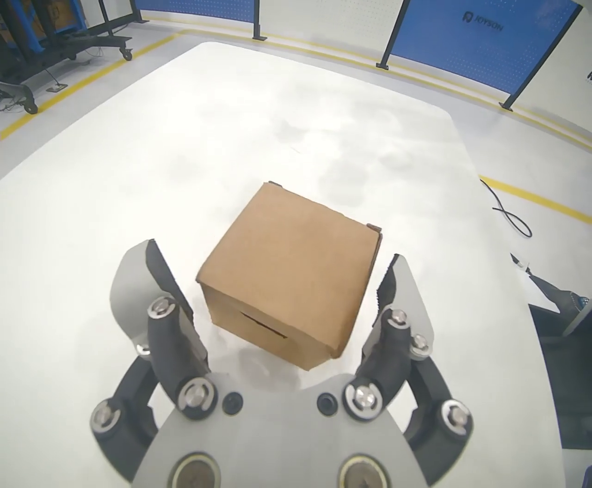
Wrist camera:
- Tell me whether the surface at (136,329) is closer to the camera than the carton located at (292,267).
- Yes.
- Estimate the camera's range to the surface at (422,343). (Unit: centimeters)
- 7.8 centimeters.
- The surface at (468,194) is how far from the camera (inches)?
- 12.5 inches.
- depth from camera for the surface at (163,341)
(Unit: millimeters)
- 70 millimeters.
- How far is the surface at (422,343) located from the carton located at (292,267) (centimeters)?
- 5.9 centimeters.
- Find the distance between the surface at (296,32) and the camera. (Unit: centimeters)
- 226.1 centimeters.
